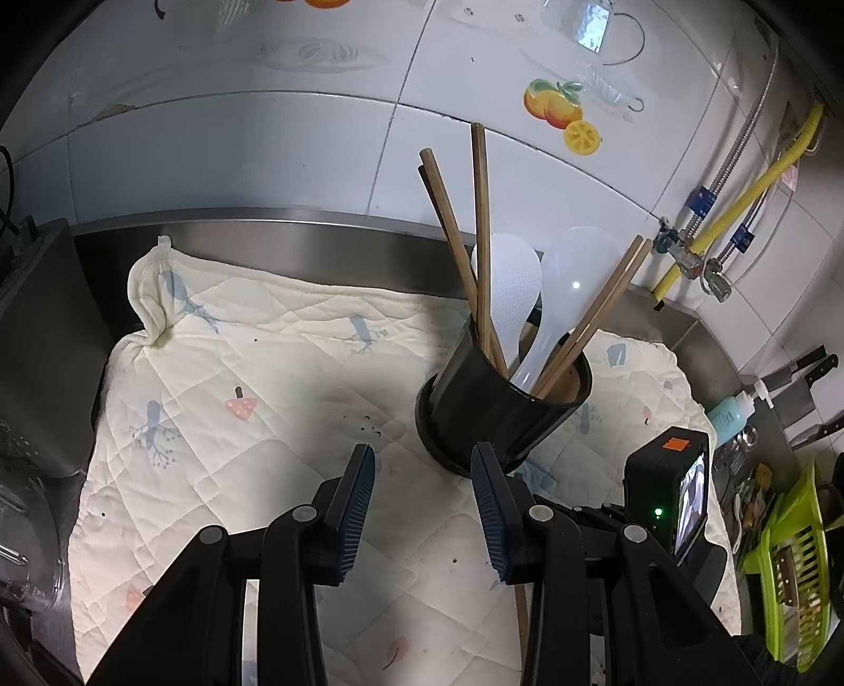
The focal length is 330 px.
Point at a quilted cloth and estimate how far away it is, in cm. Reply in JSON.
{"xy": [247, 389], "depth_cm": 24.8}
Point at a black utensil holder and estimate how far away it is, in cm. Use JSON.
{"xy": [467, 403], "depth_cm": 21.9}
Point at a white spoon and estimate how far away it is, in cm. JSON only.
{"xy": [514, 263], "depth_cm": 23.2}
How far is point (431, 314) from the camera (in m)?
0.336
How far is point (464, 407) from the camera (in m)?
0.223
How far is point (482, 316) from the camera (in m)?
0.208
